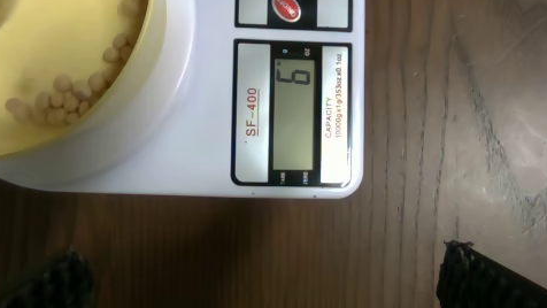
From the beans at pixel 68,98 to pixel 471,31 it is 19.2 centimetres.
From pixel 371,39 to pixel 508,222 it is 11.3 centimetres.
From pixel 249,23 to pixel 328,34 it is 3.8 centimetres.
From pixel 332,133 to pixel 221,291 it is 9.8 centimetres.
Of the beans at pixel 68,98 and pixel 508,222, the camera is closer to the beans at pixel 68,98.
